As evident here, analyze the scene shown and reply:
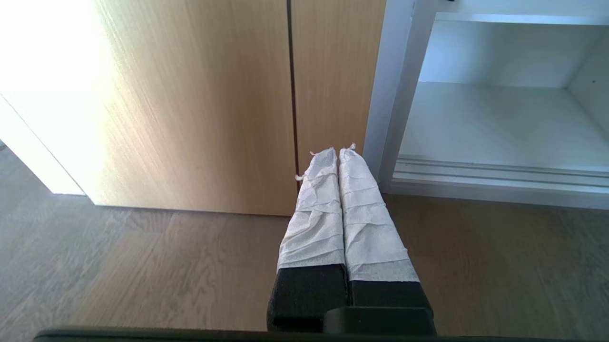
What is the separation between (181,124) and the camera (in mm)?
689

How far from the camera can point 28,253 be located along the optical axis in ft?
2.817

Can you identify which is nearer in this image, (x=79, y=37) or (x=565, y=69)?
(x=79, y=37)

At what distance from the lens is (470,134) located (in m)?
1.061

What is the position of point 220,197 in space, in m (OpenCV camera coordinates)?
(-0.243, 0.064, 0.873)

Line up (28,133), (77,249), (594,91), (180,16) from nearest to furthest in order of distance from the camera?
(180,16) → (28,133) → (77,249) → (594,91)

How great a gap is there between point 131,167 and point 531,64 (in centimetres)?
142.3

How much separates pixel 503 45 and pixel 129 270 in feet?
4.716

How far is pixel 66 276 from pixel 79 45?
1.967 ft

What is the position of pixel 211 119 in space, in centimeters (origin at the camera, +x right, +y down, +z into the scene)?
(-20.8, -12.1, 67.5)

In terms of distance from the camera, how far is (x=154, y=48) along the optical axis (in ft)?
1.846

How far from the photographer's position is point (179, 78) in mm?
605

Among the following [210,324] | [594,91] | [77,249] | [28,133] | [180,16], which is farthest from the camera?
[594,91]

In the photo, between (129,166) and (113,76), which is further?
(129,166)

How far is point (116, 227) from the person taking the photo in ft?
2.968

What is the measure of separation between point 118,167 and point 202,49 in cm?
45.2

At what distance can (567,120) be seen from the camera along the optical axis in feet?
3.589

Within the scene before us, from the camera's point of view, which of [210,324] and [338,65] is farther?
[210,324]

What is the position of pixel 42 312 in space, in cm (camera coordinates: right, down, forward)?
(-64.4, 33.7, 74.5)

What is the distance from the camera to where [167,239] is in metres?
0.875

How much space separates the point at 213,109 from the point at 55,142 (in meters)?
0.453

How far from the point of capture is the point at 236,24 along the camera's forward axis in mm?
524

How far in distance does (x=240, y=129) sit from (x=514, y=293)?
0.776 m
